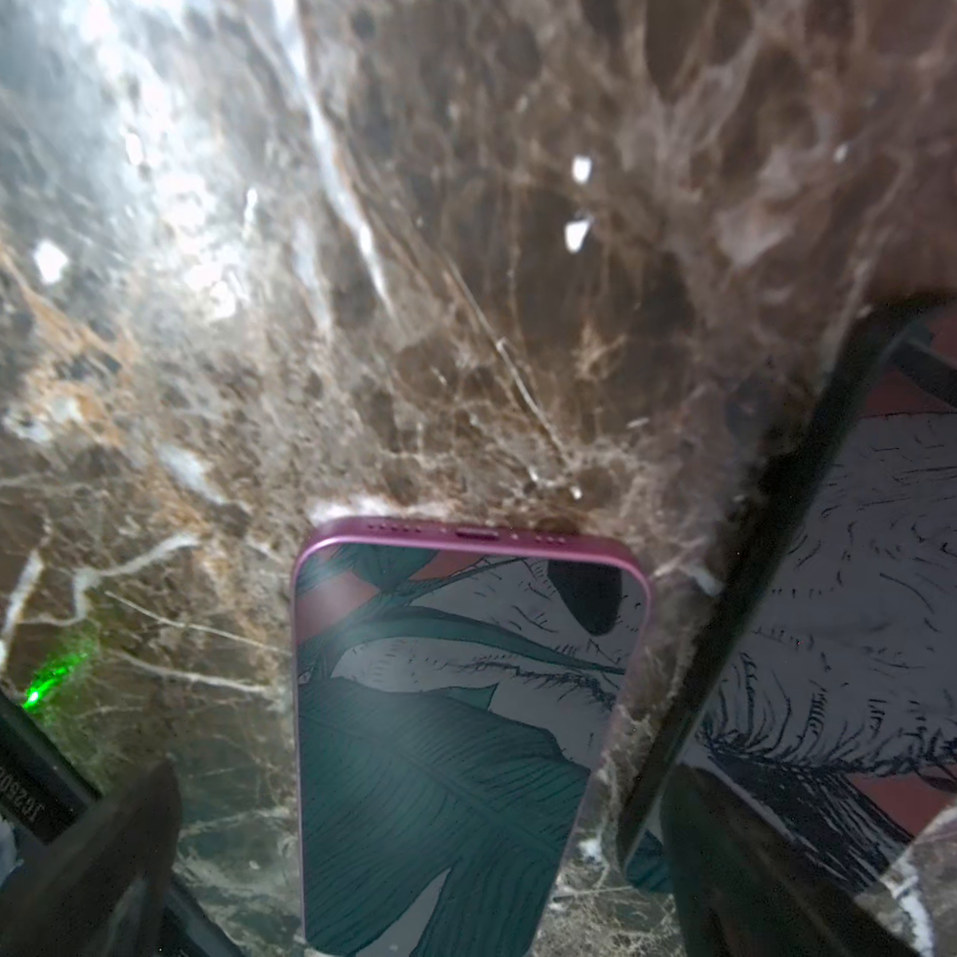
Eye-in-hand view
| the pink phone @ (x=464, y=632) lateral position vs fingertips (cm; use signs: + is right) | 1.0 |
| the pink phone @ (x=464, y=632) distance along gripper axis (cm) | 2.6 |
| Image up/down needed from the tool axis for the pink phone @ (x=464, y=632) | up |
